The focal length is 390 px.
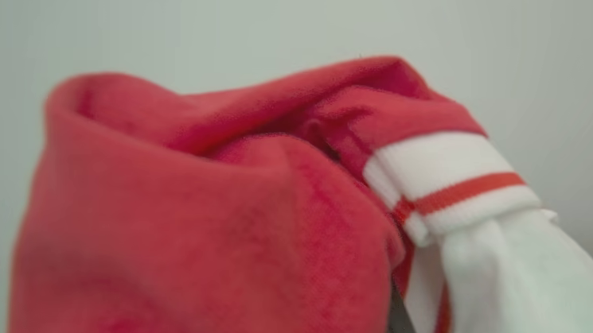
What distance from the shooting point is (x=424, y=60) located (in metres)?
0.575

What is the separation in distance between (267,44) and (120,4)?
21.8cm

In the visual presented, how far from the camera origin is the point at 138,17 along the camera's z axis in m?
0.622

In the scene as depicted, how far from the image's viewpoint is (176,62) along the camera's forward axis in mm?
631

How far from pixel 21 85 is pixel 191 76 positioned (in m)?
0.273

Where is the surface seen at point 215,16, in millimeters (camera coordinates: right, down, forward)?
(-115, -215, 605)

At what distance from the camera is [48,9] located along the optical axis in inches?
25.05

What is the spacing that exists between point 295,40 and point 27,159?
49.4 centimetres

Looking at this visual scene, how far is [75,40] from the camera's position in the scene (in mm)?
643

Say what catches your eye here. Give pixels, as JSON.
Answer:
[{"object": "jersey", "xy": [203, 277]}]

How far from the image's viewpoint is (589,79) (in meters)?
0.542

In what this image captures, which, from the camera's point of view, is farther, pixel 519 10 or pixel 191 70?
pixel 191 70

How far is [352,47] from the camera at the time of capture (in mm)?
586

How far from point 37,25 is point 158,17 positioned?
0.617 feet

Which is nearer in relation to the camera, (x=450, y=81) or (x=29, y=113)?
(x=450, y=81)

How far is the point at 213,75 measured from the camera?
628mm

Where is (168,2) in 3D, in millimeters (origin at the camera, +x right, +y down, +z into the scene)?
(-181, -232, 610)
